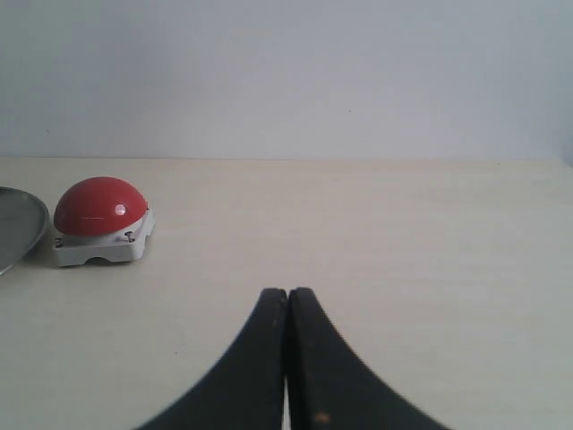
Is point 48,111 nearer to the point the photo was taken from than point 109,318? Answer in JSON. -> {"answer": false}
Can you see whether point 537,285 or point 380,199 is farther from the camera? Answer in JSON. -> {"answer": "point 380,199"}
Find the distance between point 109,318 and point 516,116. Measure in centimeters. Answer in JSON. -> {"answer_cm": 65.1}
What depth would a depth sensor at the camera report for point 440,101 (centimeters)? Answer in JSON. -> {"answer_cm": 68.8}
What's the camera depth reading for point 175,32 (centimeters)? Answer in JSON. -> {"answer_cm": 62.7}
